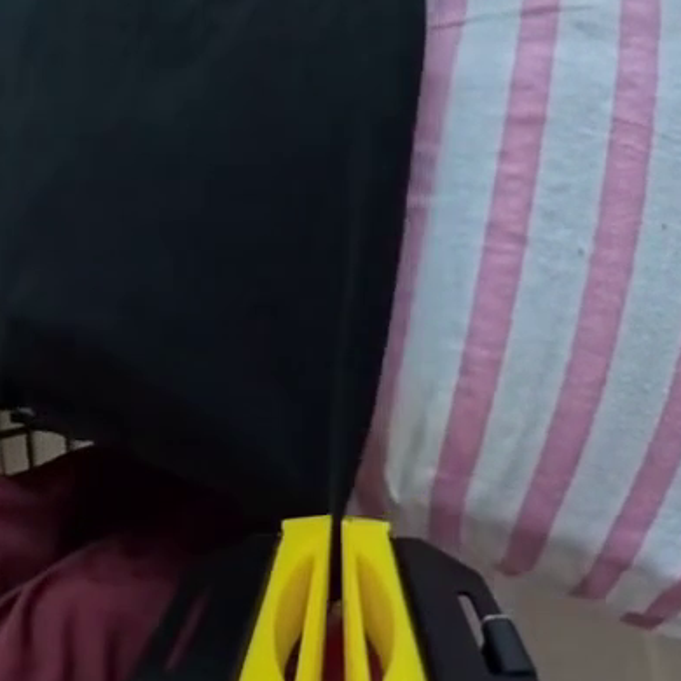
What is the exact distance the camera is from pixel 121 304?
0.868ft

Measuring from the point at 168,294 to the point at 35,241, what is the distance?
133 mm

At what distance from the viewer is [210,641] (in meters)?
0.069

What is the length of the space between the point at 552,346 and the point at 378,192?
3.51 inches

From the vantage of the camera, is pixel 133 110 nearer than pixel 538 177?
No

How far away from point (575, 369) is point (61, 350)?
0.952 ft

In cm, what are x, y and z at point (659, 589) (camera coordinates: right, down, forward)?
(14.9, 10.0, 17.6)

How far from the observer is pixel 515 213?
18.1 cm

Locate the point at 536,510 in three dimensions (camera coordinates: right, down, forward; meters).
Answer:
(0.085, 0.068, 0.191)

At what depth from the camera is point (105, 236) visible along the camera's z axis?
269 mm

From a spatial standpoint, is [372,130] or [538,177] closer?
[538,177]

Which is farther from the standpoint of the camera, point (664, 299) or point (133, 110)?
point (133, 110)

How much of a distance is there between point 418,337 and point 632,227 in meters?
0.093

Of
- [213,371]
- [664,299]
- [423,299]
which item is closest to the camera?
[664,299]

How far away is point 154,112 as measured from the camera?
250 mm

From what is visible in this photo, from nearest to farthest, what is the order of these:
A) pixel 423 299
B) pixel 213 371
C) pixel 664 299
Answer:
pixel 664 299
pixel 423 299
pixel 213 371

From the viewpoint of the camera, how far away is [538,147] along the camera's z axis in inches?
6.95

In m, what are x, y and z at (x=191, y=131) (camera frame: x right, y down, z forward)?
(-0.071, -0.108, 0.239)

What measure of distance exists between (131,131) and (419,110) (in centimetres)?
15.7

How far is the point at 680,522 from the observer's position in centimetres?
16.7

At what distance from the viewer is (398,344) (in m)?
0.205

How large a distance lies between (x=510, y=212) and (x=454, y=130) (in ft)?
0.127

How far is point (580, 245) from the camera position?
0.173 metres
